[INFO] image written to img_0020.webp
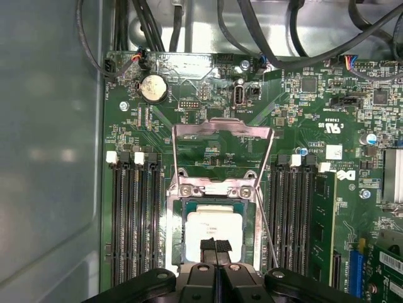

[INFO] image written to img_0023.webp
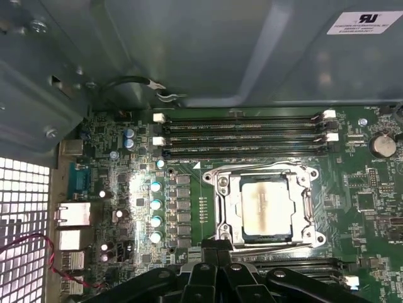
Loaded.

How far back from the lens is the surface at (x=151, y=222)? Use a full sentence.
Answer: The depth at the surface at (x=151, y=222) is 20.7 cm.
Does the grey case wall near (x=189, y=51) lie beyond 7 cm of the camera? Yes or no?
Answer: Yes.
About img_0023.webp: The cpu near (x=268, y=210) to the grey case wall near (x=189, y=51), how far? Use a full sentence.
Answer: The straight-line distance between the cpu near (x=268, y=210) and the grey case wall near (x=189, y=51) is 14.0 cm.
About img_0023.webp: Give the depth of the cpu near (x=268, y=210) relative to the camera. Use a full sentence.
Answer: The z-distance from the camera to the cpu near (x=268, y=210) is 21.0 cm.
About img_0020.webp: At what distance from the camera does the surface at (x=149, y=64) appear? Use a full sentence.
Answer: In camera coordinates, the surface at (x=149, y=64) has a depth of 19.9 cm.
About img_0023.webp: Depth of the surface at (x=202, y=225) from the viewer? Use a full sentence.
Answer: Relative to the camera, the surface at (x=202, y=225) sits at a depth of 21.5 cm.
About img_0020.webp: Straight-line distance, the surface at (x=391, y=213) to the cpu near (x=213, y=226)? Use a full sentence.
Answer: The distance of the surface at (x=391, y=213) from the cpu near (x=213, y=226) is about 14.6 cm.
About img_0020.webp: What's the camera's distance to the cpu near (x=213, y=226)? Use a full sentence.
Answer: Looking through the camera, the cpu near (x=213, y=226) is about 19.3 cm away.
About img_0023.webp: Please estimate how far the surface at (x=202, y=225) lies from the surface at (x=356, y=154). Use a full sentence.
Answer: The segment joining the surface at (x=202, y=225) and the surface at (x=356, y=154) has a length of 15.5 cm.
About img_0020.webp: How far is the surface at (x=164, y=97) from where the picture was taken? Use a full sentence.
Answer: Relative to the camera, the surface at (x=164, y=97) sits at a depth of 19.6 cm.
